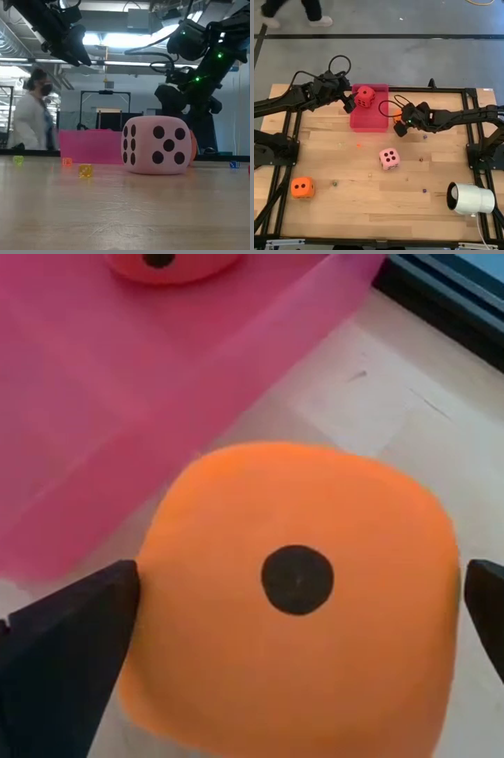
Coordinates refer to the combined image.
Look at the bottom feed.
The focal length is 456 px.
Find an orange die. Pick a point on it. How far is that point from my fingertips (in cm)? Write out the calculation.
Where the fingertips would meet: pixel (308, 582), depth ≈ 10.9 cm
Orange die: pixel (296, 590), depth ≈ 11.1 cm
Forward = object depth − fingertip depth = 11.1 − 10.9 = 0.2 cm
Right of the fingertips ≈ -0.3 cm
Down from the fingertips ≈ 0.2 cm
Total distance = √(forward² + right² + down²) = √(0.2² + (-0.3)² + 0.2²) = 0.4 cm
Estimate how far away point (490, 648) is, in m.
0.10
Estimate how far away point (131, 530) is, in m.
0.20
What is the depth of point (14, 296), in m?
0.24
